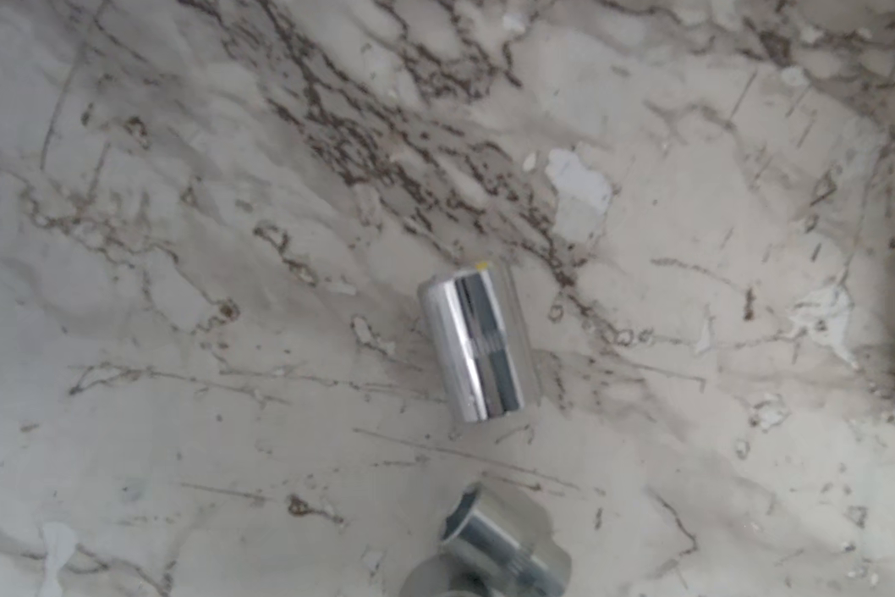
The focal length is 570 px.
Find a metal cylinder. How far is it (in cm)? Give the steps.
Location: (497, 525)
Edge pixels: (458, 504), (568, 584)
Apparent span = sqrt((568 - 458)^2 + (584 - 504)^2) = 136 px
Actual span: about 2.6 cm
Depth = focal length * actual span / apparent span = 570 * 2.6 / 136 = 10.9 cm
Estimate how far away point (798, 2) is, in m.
0.115
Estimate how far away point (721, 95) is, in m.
0.115
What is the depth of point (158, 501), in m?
0.113
